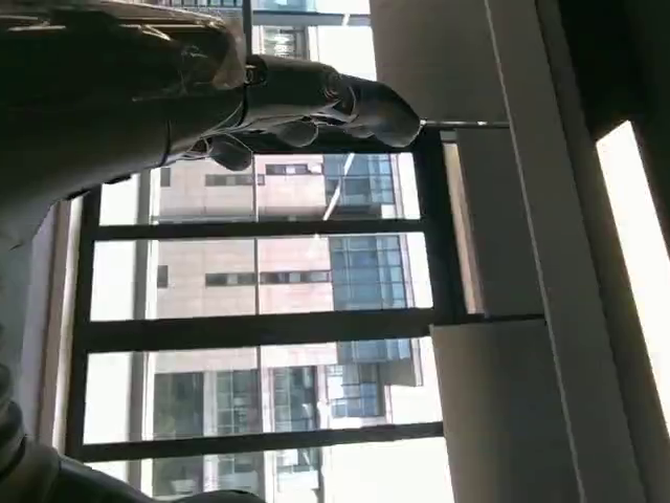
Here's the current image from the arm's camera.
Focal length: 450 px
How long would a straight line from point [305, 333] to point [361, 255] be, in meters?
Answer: 0.561 m
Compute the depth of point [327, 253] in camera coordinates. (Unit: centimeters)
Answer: 259.5 cm
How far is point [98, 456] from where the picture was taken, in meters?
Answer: 2.142 m
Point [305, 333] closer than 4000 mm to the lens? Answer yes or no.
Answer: yes
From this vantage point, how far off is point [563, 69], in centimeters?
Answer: 259.5 cm
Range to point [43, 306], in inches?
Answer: 78.3 in
